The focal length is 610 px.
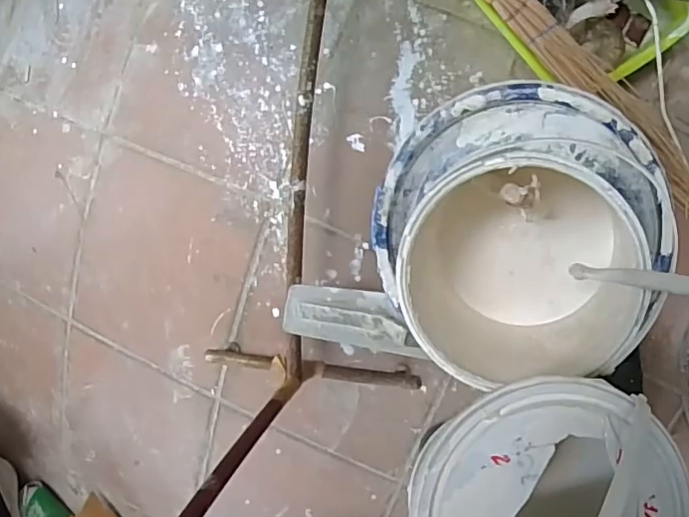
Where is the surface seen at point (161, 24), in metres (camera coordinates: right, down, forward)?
(-0.366, -0.437, 1.052)

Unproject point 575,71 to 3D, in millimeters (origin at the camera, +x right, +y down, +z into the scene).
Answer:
(296, -268, 773)

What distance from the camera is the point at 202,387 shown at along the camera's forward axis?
1.17 metres

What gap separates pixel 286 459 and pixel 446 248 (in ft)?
2.45

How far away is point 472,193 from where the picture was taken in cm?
56.2

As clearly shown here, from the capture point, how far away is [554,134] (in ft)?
1.85

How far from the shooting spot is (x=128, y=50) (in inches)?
42.53

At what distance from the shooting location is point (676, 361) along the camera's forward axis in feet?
2.93

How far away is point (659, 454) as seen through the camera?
319mm

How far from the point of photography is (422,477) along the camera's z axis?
336mm

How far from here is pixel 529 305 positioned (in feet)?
1.87

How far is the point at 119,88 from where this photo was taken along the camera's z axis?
43.35 inches

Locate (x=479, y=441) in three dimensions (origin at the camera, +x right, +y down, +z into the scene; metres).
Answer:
(0.077, 0.106, 0.337)

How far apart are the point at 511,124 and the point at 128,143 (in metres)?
0.80
